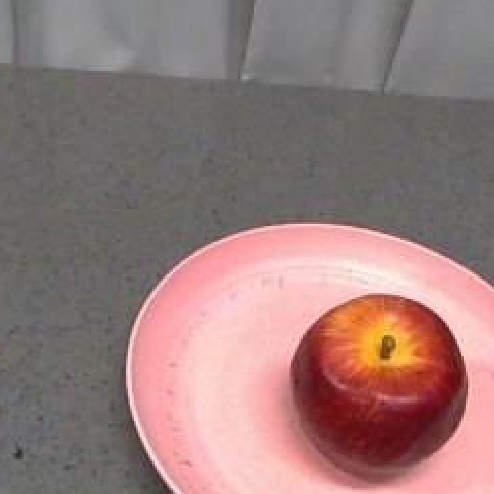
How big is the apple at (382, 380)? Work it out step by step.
True size ≈ 8.0 cm
Edges: (302, 425), (456, 341)
Size in pixels = √((456 - 302)² + (425 - 341)²) = 175 px
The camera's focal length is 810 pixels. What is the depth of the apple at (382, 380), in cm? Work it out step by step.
Depth = focal length · true size / size in pixels = 810 · 8.0 / 175 = 37.0 cm
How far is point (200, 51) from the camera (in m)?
0.71
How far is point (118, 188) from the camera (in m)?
0.58
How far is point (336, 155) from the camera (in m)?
0.63
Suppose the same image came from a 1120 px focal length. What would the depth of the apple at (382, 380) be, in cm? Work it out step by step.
Depth = focal length · true size / size in pixels = 1120 · 8.0 / 175 = 51.2 cm
